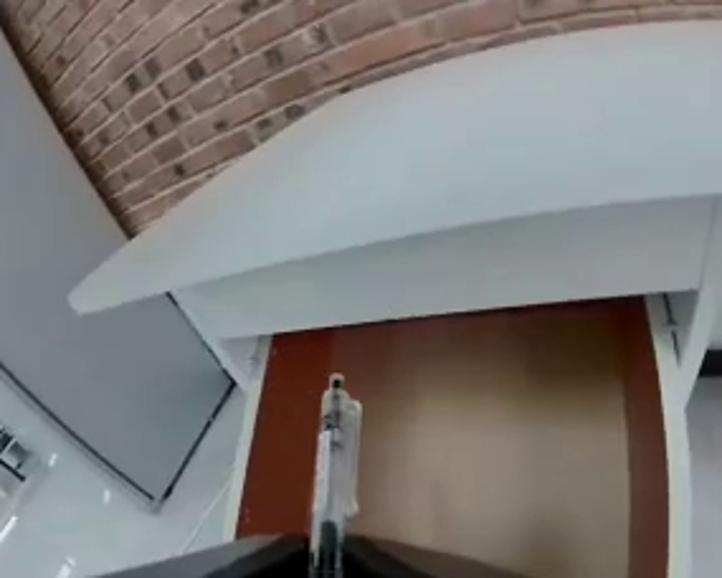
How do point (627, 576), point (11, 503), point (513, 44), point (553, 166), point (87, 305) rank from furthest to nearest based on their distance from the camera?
point (11, 503) → point (513, 44) → point (627, 576) → point (87, 305) → point (553, 166)

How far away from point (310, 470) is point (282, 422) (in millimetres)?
58

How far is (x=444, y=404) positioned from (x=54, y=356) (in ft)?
3.069

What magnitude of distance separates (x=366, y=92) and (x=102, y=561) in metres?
1.421

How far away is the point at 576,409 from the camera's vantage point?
0.907 feet

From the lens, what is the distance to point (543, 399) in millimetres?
291

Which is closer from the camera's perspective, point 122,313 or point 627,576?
point 627,576

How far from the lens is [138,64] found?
0.753m

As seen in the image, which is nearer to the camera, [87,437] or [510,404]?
[510,404]

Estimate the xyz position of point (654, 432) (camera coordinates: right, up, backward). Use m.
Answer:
(0.194, -0.086, -0.208)

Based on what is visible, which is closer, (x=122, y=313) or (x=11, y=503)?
(x=122, y=313)

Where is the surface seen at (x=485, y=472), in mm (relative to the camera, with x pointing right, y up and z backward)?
(102, -143, -278)

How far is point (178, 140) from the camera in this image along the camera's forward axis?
854 millimetres

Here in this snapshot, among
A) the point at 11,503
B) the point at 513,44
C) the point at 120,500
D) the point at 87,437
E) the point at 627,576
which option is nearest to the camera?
the point at 627,576

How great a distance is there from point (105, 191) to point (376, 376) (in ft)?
3.620

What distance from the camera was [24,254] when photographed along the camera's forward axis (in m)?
0.727

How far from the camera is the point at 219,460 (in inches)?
41.91

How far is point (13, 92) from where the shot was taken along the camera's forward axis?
72.1cm

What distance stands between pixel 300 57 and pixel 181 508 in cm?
119.9

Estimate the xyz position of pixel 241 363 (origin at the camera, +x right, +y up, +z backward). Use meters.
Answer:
(-0.093, -0.058, -0.287)

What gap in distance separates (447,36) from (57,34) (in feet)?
3.091

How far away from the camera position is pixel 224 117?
789 mm

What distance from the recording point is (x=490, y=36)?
57.6 centimetres
